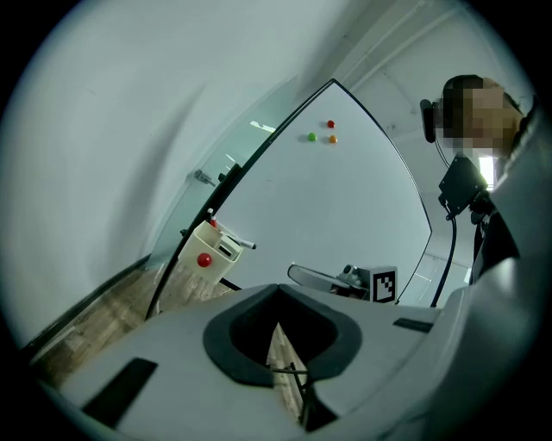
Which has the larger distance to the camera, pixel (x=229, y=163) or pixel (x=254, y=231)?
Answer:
Pixel (x=229, y=163).
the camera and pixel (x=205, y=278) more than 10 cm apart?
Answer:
Yes.
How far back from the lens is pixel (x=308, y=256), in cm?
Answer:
42.0 cm.
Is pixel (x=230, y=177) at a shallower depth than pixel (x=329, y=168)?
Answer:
Yes.
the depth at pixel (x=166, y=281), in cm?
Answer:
35.4 cm.
